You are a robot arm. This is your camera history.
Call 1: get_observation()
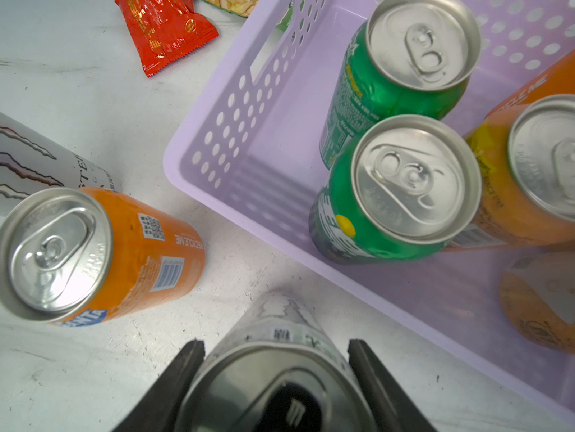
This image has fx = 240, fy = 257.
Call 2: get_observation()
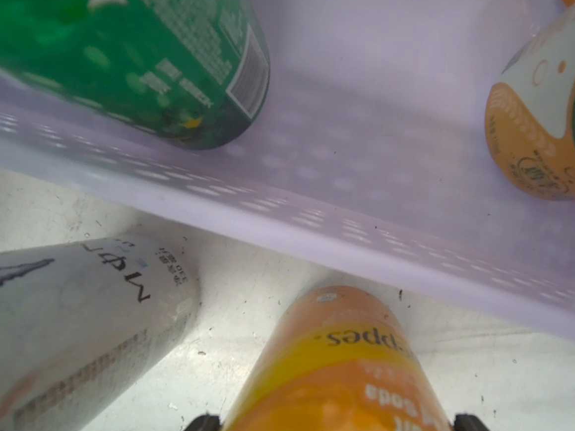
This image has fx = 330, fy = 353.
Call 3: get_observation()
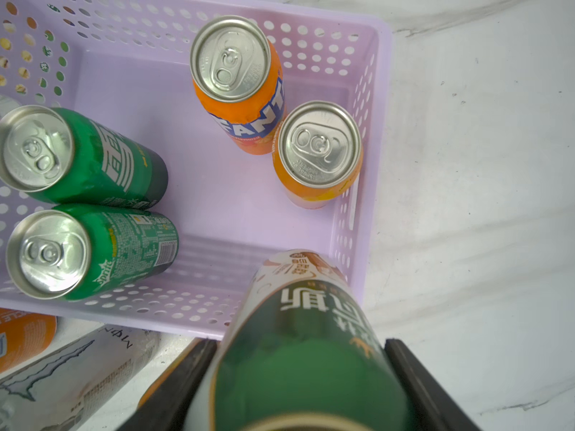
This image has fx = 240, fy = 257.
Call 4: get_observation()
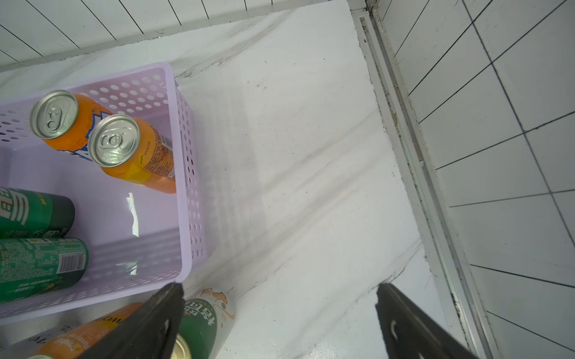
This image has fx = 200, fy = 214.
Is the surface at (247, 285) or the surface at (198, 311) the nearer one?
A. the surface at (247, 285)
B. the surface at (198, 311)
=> B.
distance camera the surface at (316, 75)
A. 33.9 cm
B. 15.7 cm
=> A.
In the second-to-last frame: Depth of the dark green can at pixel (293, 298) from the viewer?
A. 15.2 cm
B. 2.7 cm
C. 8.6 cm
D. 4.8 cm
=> C.
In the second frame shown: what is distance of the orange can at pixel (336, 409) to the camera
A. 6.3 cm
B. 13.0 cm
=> A.
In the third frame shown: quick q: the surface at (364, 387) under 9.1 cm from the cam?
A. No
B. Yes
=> B.
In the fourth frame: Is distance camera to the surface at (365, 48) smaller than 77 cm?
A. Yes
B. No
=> A.
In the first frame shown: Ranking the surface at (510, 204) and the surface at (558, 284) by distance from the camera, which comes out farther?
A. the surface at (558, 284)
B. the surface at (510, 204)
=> A.
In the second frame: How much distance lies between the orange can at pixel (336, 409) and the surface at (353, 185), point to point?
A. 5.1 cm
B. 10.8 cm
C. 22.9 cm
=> B.
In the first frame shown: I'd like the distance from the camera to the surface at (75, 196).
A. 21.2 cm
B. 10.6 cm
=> B.
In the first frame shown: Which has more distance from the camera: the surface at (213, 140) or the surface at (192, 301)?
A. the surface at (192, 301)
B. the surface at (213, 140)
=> A.
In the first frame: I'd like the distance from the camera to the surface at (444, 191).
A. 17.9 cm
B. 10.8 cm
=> B.
